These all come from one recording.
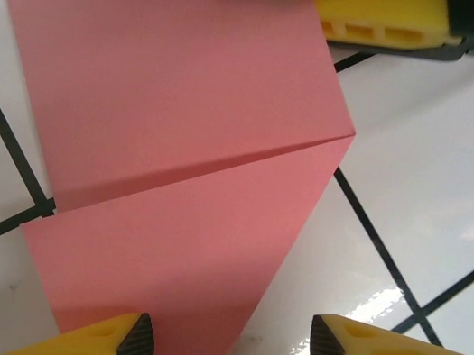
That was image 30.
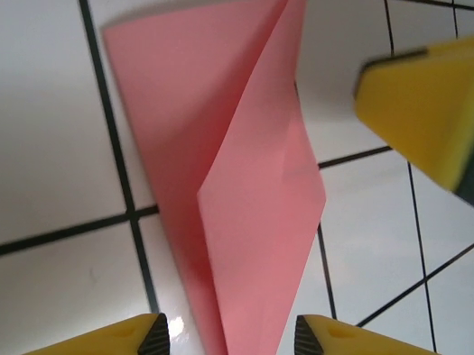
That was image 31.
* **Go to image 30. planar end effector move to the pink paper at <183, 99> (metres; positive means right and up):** (-0.02, 0.05)
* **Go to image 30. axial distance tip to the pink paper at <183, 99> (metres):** 0.06
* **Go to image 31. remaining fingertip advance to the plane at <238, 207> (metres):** 0.08
